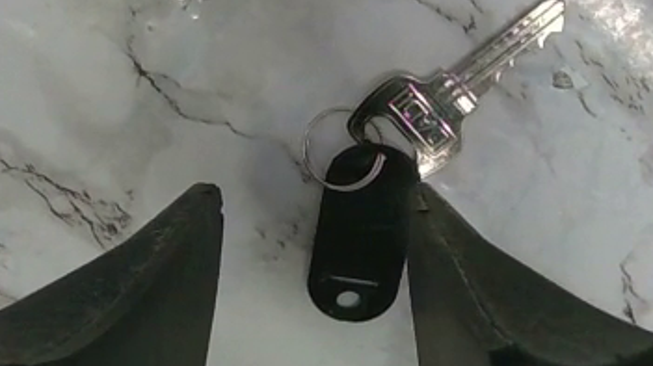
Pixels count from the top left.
The silver key seen at (428,108) would end up on which side, right or left, if the picture were turned through 360°? right
With the camera held level facing north, which way from centre lies the silver key seen at (428,108), east or west? east
